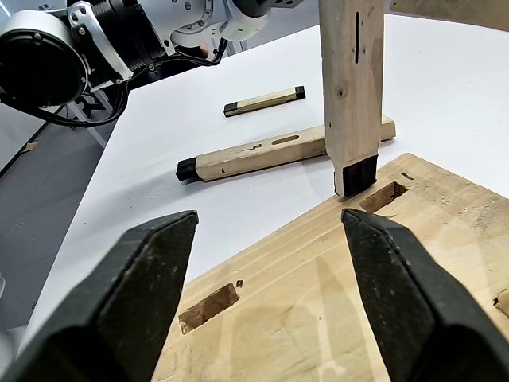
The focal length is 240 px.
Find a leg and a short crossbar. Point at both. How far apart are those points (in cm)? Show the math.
Leg: pixel (350, 72), depth ≈ 14.5 cm
Short crossbar: pixel (265, 100), depth ≈ 40.3 cm
Gap across the image ≈ 10.5 cm
Depth gap = 40.3 − 14.5 = 25.8 cm
Total distance = √(gap across the image² + depth gap²) = √(10.5² + 25.8²) = 27.9 cm
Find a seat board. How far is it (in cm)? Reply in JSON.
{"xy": [318, 302], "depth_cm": 13.6}
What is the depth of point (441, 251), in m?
0.139
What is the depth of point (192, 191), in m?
0.295
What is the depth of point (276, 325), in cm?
13.3
